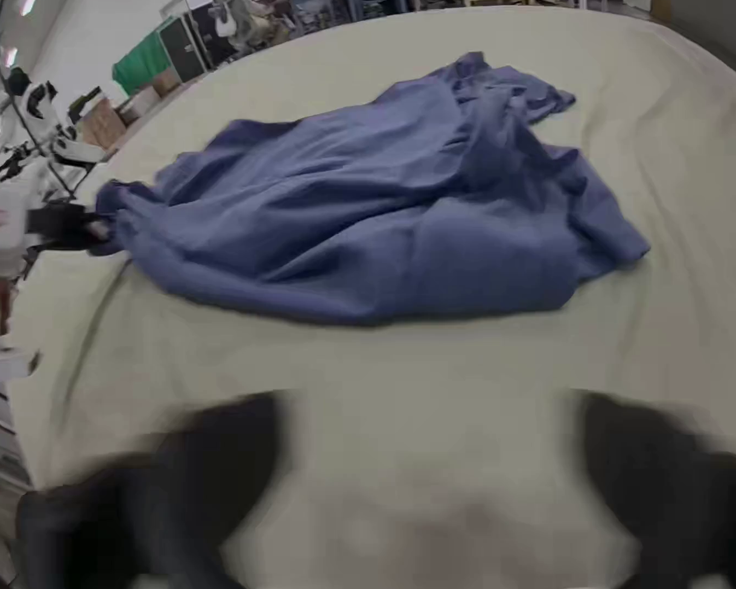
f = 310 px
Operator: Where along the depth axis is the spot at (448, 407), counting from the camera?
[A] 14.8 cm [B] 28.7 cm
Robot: A
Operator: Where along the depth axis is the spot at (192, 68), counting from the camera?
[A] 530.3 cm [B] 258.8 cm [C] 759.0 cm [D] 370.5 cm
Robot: D
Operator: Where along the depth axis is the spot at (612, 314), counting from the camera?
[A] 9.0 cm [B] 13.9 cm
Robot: B
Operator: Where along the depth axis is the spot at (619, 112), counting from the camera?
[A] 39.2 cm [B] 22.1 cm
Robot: B
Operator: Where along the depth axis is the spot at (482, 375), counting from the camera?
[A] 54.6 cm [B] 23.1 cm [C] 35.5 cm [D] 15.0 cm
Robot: D
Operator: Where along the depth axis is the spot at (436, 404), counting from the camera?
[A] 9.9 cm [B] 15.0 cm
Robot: B
